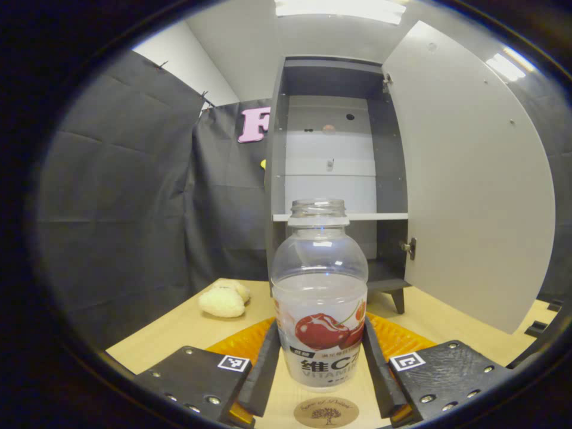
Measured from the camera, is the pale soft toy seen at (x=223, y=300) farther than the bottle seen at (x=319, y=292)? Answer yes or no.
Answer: Yes.
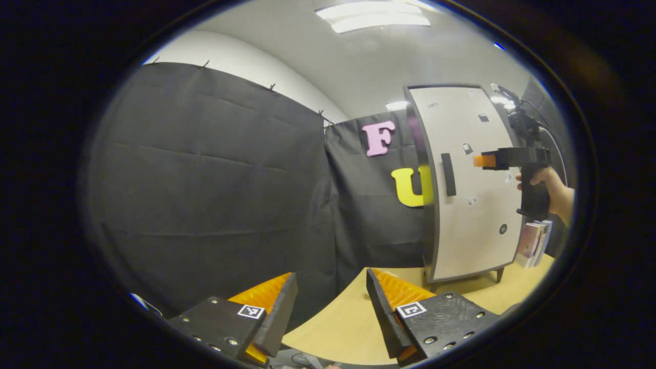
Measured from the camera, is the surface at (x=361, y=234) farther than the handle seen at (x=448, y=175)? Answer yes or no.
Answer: Yes.
